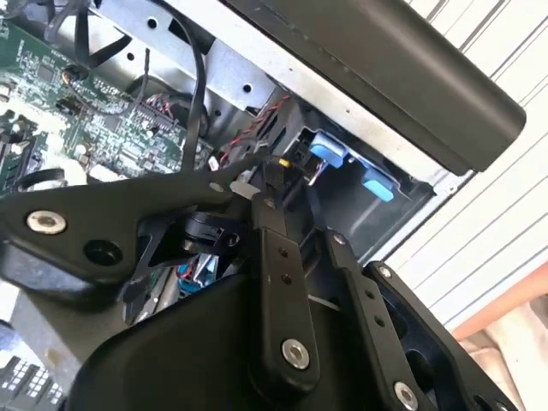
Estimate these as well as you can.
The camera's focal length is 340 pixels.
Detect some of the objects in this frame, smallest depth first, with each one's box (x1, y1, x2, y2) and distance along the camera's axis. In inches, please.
1. blue plastic latch: [310, 132, 348, 169]; 6.0 in
2. blue plastic latch: [362, 169, 394, 202]; 6.3 in
3. black cable: [74, 7, 90, 68]; 7.2 in
4. black cable: [15, 169, 65, 192]; 7.3 in
5. black cable: [149, 0, 206, 171]; 8.0 in
6. black cable: [89, 34, 132, 68]; 9.0 in
7. black cable: [62, 49, 150, 117]; 10.4 in
8. green circuit board: [0, 21, 186, 194]; 10.6 in
9. black cable: [125, 75, 177, 95]; 11.1 in

